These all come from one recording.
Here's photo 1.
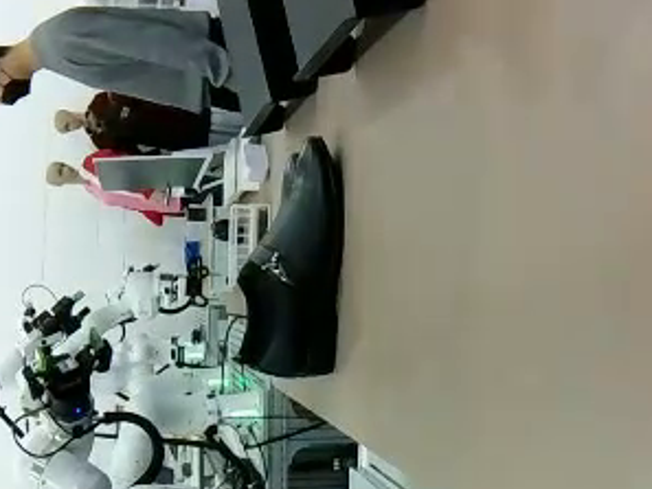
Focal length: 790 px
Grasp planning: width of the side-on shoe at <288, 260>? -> Roughly 98 millimetres.
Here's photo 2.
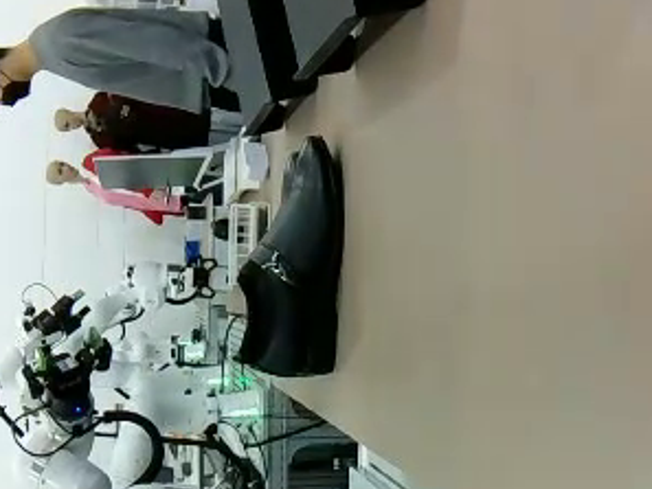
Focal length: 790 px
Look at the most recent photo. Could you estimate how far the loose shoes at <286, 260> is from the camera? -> Roughly 859 millimetres.
